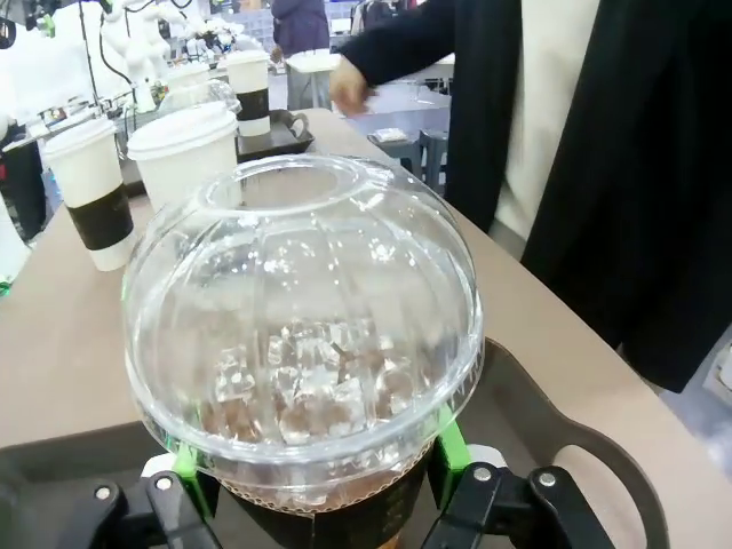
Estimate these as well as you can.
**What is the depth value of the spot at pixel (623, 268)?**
~34.3 centimeters

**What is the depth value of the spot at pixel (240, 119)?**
~74.9 centimeters

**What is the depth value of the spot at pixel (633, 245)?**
~32.6 centimeters

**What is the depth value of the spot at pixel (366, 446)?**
~7.9 centimeters

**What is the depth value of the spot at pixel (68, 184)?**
~33.9 centimeters

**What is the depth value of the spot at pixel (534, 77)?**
~34.8 centimeters

